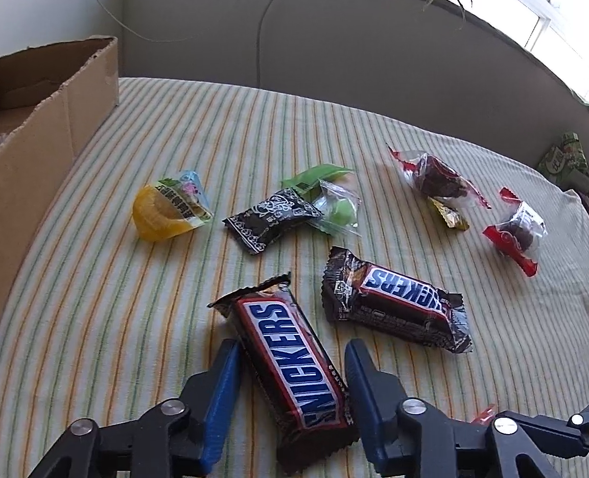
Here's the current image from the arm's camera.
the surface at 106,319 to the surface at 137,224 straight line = 2.0 inches
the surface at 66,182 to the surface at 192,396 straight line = 6.5 inches
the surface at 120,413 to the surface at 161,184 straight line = 4.5 inches
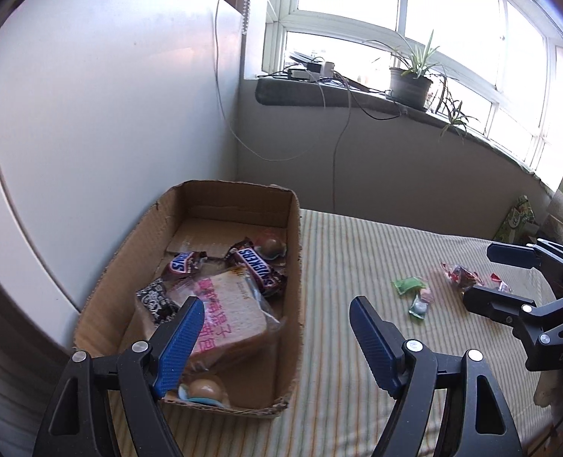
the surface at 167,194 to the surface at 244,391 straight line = 9.6 inches
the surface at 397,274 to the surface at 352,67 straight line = 52.8 inches
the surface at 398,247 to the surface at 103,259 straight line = 15.2 inches
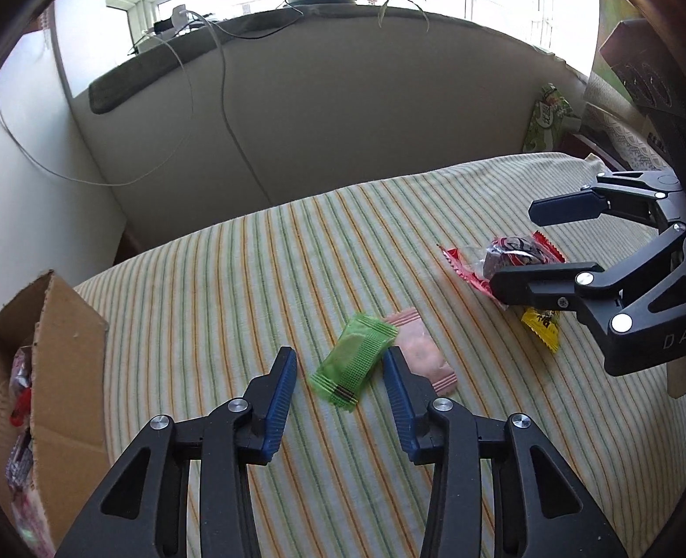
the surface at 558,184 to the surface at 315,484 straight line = 13.2 inches
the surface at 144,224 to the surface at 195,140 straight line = 8.9 inches
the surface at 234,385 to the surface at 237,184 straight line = 18.7 inches
